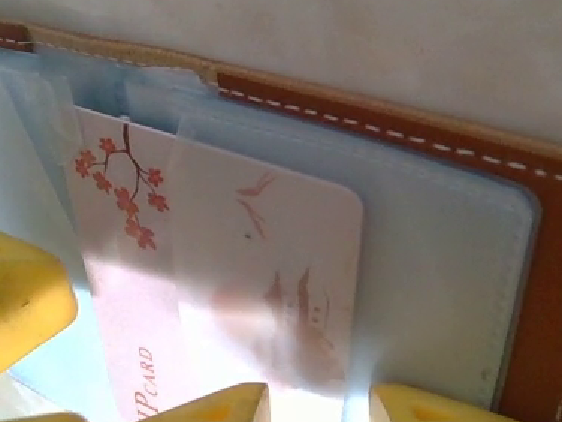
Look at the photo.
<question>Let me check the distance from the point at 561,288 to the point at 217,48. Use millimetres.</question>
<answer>57 millimetres.</answer>
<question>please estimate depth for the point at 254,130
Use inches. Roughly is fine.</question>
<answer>3 inches.</answer>
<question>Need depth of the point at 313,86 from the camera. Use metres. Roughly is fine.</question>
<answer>0.08 metres.</answer>
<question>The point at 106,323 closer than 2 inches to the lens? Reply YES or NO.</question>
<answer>NO.</answer>
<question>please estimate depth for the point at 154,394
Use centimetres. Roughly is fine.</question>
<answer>13 centimetres.</answer>
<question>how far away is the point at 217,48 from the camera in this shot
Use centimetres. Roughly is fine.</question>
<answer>9 centimetres.</answer>
